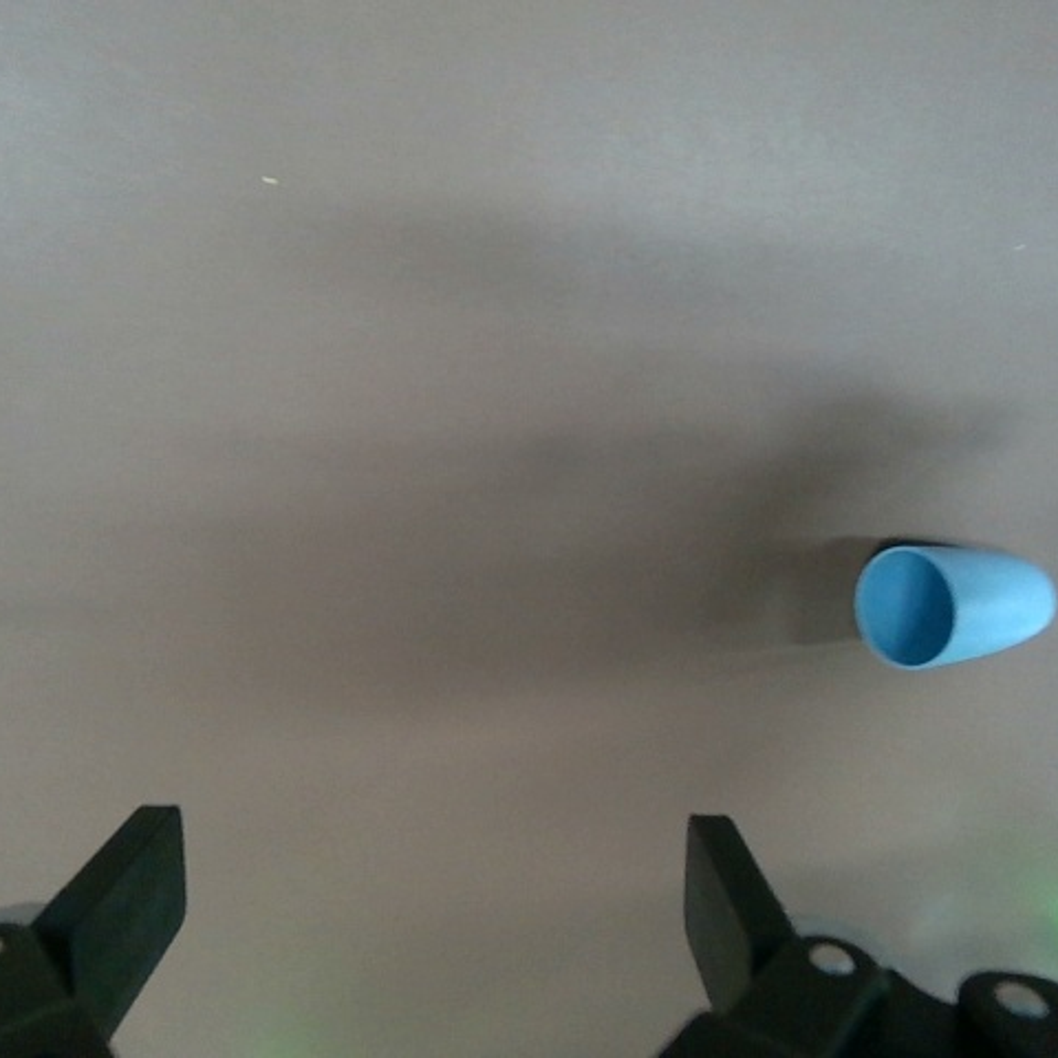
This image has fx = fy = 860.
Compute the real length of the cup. 12.8 cm
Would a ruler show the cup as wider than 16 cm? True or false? False
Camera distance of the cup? 56.9 cm
